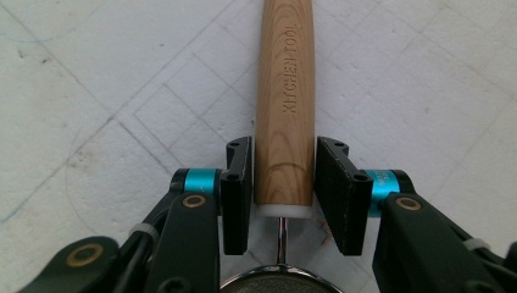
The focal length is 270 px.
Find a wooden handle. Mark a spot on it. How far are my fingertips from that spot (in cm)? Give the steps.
Where the fingertips would meet: pixel (281, 164), depth: about 11.4 cm
Wooden handle: pixel (283, 92), depth: about 8.8 cm
Forward = object depth - fingertip depth = 8.8 - 11.4 = -2.6 cm
Right of the fingertips: about -0.1 cm
Down from the fingertips: about -2.6 cm
Distance = sqrt(forward^2 + right^2 + down^2) = sqrt((-2.6)^2 + (-0.1)^2 + (-2.6)^2) = 3.7 cm
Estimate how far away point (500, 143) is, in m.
0.11
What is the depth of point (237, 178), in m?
0.07
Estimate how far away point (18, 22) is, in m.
0.13
